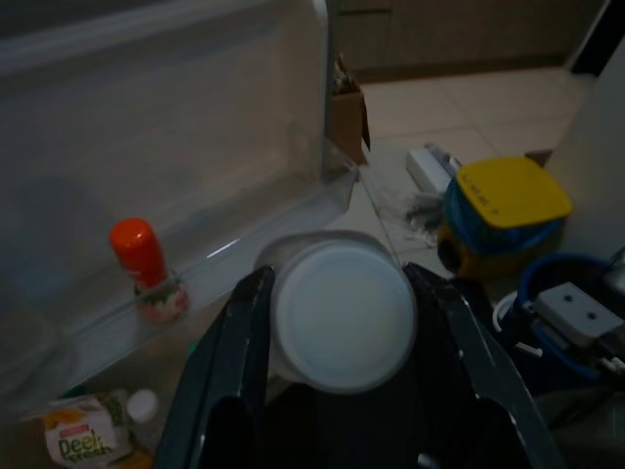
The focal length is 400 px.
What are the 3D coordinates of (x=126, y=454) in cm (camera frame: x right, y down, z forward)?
(-21.5, 24.9, 43.6)

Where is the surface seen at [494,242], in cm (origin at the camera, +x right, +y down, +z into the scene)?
(45.5, 2.4, 100.3)

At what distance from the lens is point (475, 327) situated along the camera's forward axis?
8.0cm

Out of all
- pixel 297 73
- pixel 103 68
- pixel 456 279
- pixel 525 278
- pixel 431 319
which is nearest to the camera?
pixel 431 319

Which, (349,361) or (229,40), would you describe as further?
(229,40)

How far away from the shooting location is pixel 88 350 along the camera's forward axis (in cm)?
28.1

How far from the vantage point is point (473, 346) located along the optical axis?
0.245ft

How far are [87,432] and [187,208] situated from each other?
0.25m

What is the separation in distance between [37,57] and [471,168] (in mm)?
1043

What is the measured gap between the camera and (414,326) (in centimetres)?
9.5

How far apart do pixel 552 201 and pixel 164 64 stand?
39.78 inches

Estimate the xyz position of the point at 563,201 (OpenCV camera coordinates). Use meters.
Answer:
(0.633, -0.082, 0.999)

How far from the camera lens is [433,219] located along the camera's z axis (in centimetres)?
129.5

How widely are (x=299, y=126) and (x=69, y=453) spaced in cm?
40.4

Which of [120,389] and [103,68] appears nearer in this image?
[103,68]

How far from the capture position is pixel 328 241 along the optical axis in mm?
101

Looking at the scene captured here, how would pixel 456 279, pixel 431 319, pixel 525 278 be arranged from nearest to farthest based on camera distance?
1. pixel 431 319
2. pixel 525 278
3. pixel 456 279

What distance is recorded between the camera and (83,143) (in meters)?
0.28

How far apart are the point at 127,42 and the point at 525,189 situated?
40.50 inches

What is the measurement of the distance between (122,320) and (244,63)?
232 millimetres

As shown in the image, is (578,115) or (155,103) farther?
(578,115)

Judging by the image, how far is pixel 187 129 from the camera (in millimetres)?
337

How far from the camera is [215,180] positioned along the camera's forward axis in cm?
38.7
